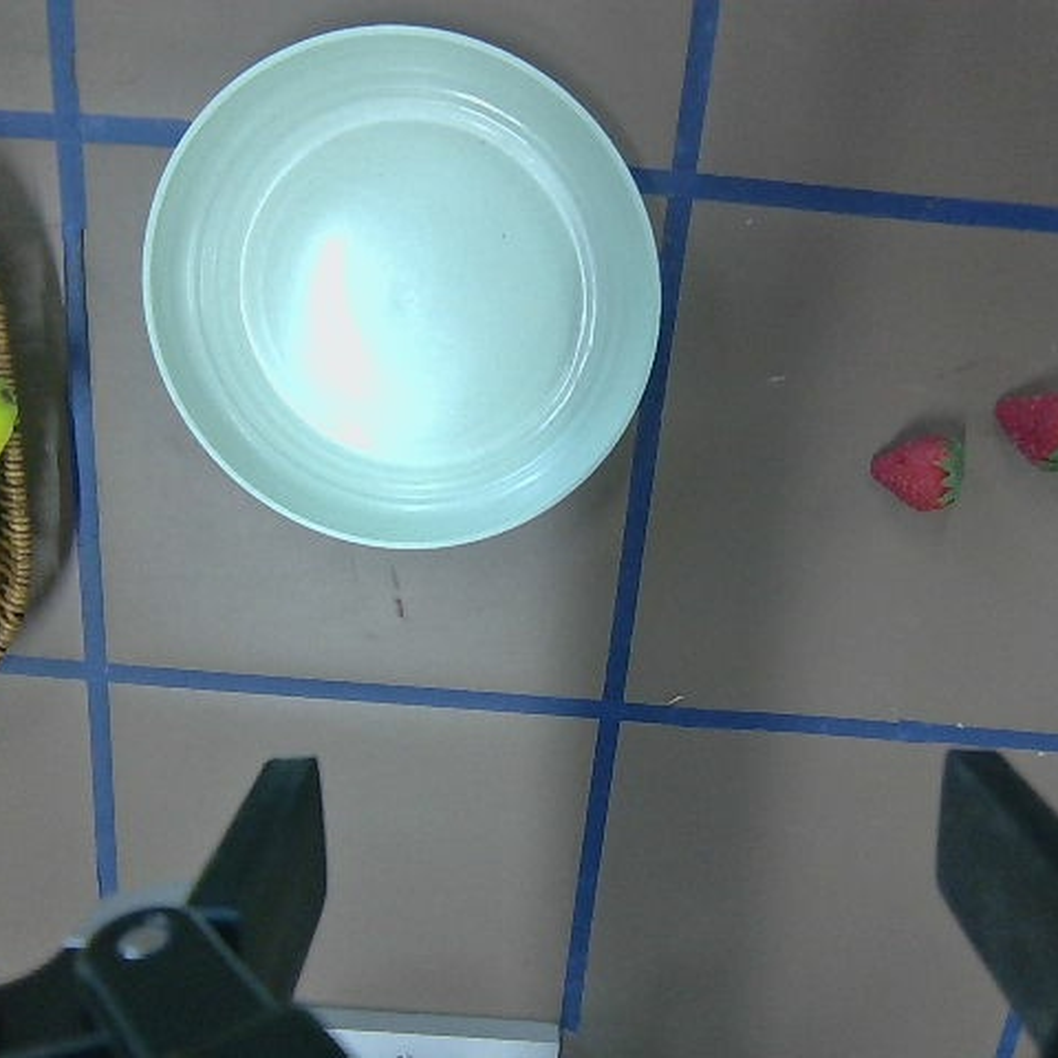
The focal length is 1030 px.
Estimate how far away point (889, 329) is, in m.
0.43
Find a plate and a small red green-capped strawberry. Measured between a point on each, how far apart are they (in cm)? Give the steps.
Plate: pixel (402, 276), depth ≈ 41.3 cm
Small red green-capped strawberry: pixel (922, 468), depth ≈ 42.2 cm
Gap across the image ≈ 22.5 cm
Depth gap = 42.2 - 41.3 = 0.9 cm
Distance = √(gap across the image² + depth gap²) = √(22.5² + 0.9²) = 22.5 cm
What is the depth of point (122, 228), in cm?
41.0
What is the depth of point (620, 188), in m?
0.38
